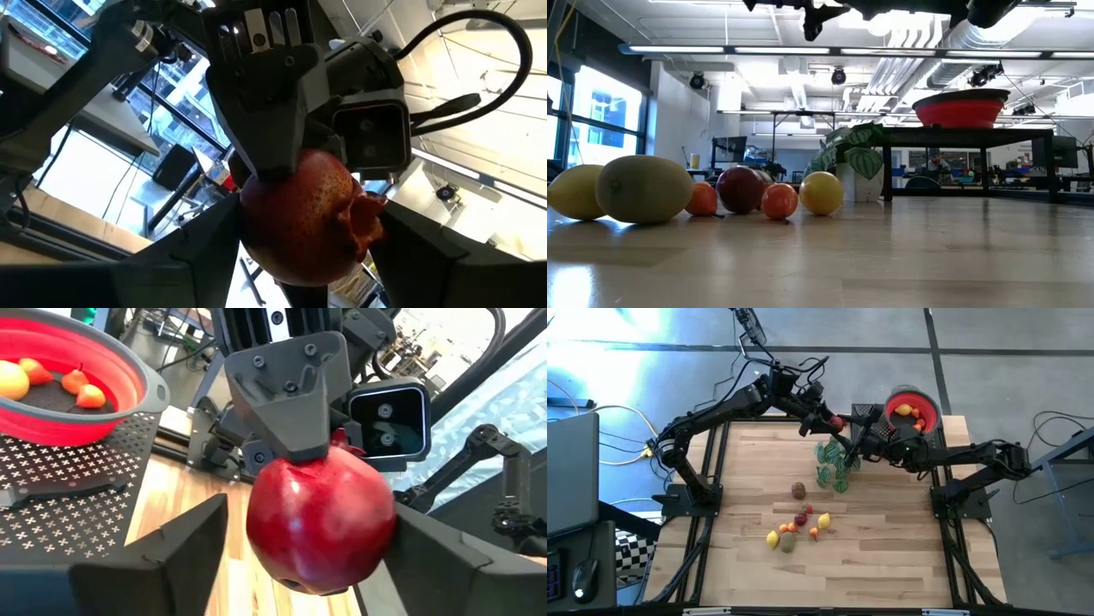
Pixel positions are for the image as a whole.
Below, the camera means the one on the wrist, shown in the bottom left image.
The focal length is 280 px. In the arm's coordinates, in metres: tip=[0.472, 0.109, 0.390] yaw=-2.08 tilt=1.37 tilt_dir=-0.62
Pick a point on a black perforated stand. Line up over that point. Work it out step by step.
Black perforated stand: at (69, 505)
Where the gripper would land: (300, 512)
Gap right in the picture ≈ -0.144 m
Gap up in the picture ≈ 0.138 m
Picture right, in the arm's axes = (cos(yaw), sin(yaw)) = (cos(-2.08), sin(-2.08)) = (-0.487, -0.873)
Picture up, in the arm's axes = (-sin(yaw), cos(yaw)) = (0.873, -0.487)
Move = gap right × picture right + gap up × picture up = -0.144 × (-0.487, -0.873) + 0.138 × (0.873, -0.487) = (0.191, 0.059) m
New position = tip + move = (0.472, 0.109) + (0.191, 0.059) = (0.663, 0.168) m
Length of the move = √(0.191² + 0.059²) = 0.200 m
Lined up already (within 0.02 m)? 0.200 ≥ 0.02, so no
